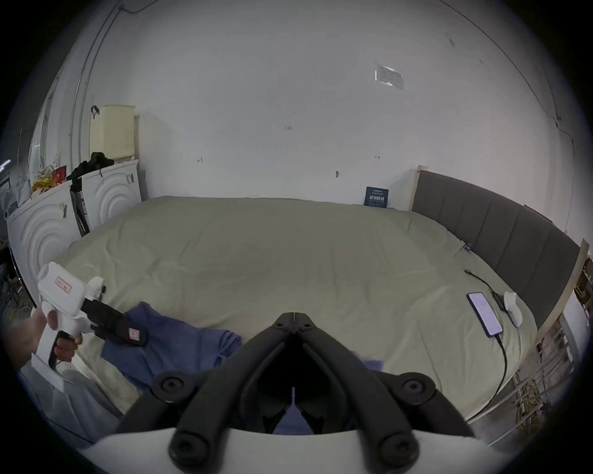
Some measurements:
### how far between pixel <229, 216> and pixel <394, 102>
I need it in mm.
About 1279 mm.

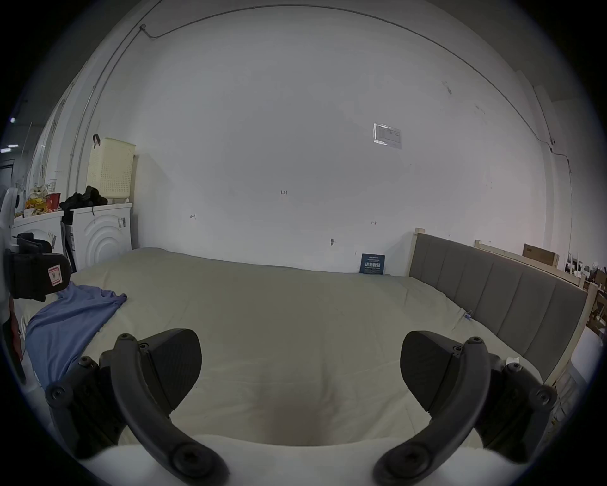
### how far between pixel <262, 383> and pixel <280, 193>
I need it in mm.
About 1004 mm.

